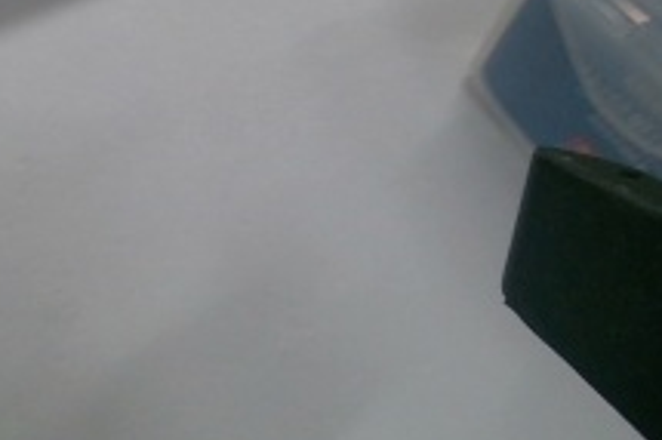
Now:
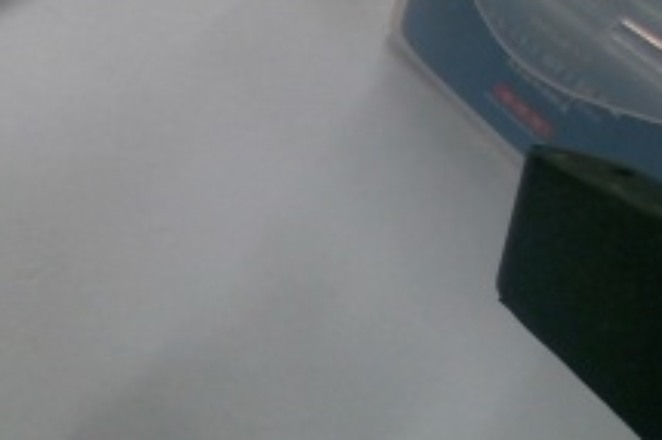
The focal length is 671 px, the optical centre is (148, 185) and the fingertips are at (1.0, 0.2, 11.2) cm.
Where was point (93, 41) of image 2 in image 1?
[186, 36]
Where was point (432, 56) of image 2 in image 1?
[511, 102]
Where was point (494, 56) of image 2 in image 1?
[577, 110]
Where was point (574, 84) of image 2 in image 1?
[658, 145]
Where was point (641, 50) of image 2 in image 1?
out of view
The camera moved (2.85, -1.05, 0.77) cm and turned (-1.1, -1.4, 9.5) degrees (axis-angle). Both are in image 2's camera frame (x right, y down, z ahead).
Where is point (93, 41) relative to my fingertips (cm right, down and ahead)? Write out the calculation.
Same point in image 1: (186, 36)
Lens distortion: small
Corrected for the turn = (186, 36) rotated by (1.1, 1.4, -9.5) degrees = (176, 17)
Shift in x = 176 − 93 = 83 px
Pixels from centre = 176 − 148 = 28 px
Depth = (focal length × move right − pixels from centre × move ahead) / shift = (671 × 2.85 − 28 × 0.77) / 83 = (1912.35 − 21.56) / 83 = 1890.79 / 83 = 22.8 cm
Right of the camera = (x − centre x) × depth / focal length = (93 − 148) × 22.8 / 671 = -1.9 cm
Down from the camera = (y − centre y) × depth / focal length = (41 − 185) × 22.8 / 671 = -4.9 cm
Offset = (right, down, depth) − fingertips = (-1.9, -4.9, 22.8) − (1.0, 0.2, 11.2) = (-2.9, -5.1, 11.6) cm
Between the fingers? no
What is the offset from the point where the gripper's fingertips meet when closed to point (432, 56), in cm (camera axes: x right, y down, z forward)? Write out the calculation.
Same point in image 1: (511, 102)
Lens distortion: small
Corrected for the turn = (511, 102) rotated by (1.1, 1.4, -9.5) degrees = (514, 27)
Shift in x = 514 − 432 = 82 px
Pixels from centre = 514 − 148 = 366 px
Depth = (focal length × move right − pixels from centre × move ahead) / shift = (671 × 2.85 − 366 × 0.77) / 82 = (1912.35 − 281.82) / 82 = 1630.53 / 82 = 19.9 cm
Right of the camera = (x − centre x) × depth / focal length = (432 − 148) × 19.9 / 671 = 8.4 cm
Down from the camera = (y − centre y) × depth / focal length = (56 − 185) × 19.9 / 671 = -3.8 cm
Offset = (right, down, depth) − fingertips = (8.4, -3.8, 19.9) − (1.0, 0.2, 11.2) = (7.4, -4.0, 8.7) cm
Between the fingers? no
